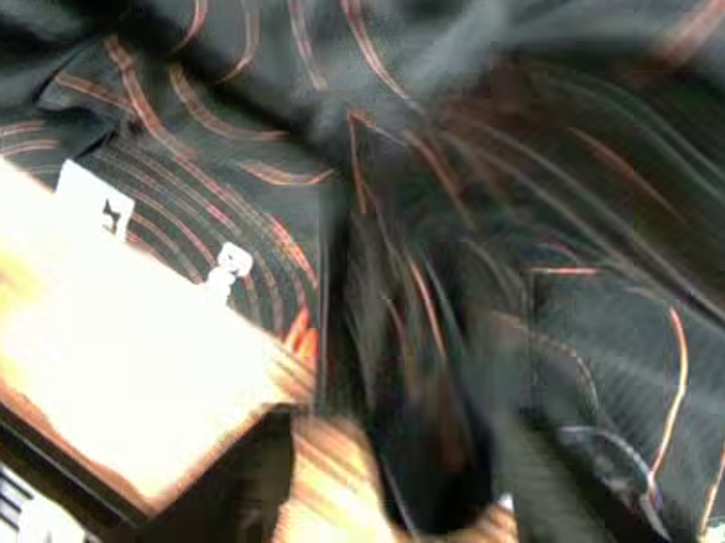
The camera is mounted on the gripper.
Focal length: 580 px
If I'm looking through this camera, how far away is the white logo at (235,262) in cm? Return JSON. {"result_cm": 17.0}
Is the white logo at (235,262) positioned to the left or right of the gripper in this frame? Return JSON. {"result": "left"}
